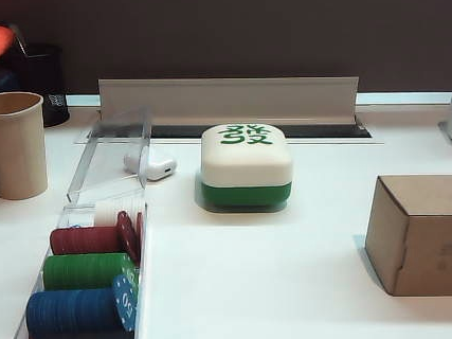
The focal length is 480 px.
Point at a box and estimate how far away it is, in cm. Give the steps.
Pixel: (443, 232)
Edge pixels: (442, 176), (442, 295)
Apparent size = 295 − 176 = 119 px
Real size ≈ 8.8 cm
Depth = focal length × real size ÷ apparent size = 480 × 8.8 ÷ 119 = 35.5 cm
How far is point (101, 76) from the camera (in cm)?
72.4
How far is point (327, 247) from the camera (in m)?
0.408
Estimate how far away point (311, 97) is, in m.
0.685
